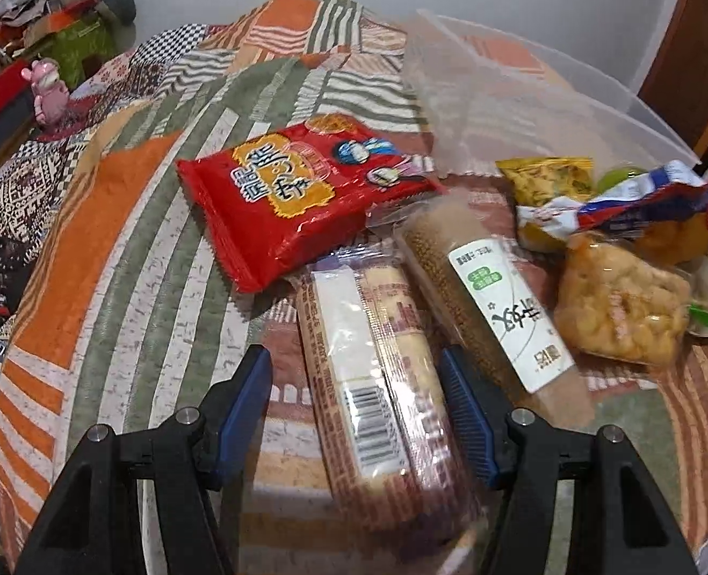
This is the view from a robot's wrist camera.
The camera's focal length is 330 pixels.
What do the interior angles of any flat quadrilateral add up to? They add up to 360 degrees.
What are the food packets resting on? A colourful patchwork-style cloth
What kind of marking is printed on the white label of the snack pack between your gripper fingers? Barcode
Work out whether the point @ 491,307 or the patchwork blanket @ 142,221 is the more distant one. the patchwork blanket
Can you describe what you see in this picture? Several packaged snacks, including a red packet and a long clear-wrapped one, lie on a patterned cloth near a translucent plastic container, with two black gripper fingers in the foreground.
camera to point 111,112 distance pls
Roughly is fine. approximately 20 inches
